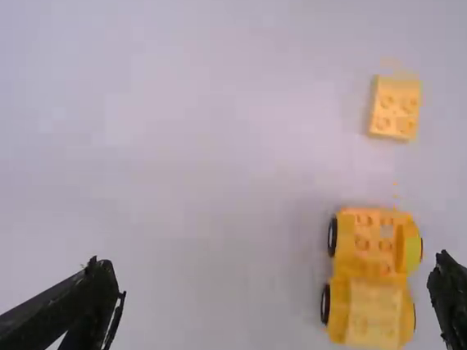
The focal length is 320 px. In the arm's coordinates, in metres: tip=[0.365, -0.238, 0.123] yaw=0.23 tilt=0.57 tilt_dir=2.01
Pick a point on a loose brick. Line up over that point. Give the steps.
Loose brick: pixel (396, 108)
Going straight down, the gripper lands at: (297, 226)
Error right in the image ≈ 0.072 m
Error up in the image ≈ 0.085 m
Image right, in the arm's axes = (cos(yaw), sin(yaw)) = (cos(0.23), sin(0.23)) = (0.974, 0.228)
Image up, in the arm's axes = (-sin(yaw), cos(yaw)) = (-0.228, 0.974)
Move = error right × image right + error up × image up = 0.072 × (0.974, 0.228) + 0.085 × (-0.228, 0.974) = (0.051, 0.099) m
New position = tip + move = (0.365, -0.238) + (0.051, 0.099) = (0.416, -0.139) m
Length of the move = √(0.051² + 0.099²) = 0.111 m
Lined up already (within 0.02 m)? 0.111 ≥ 0.02, so no
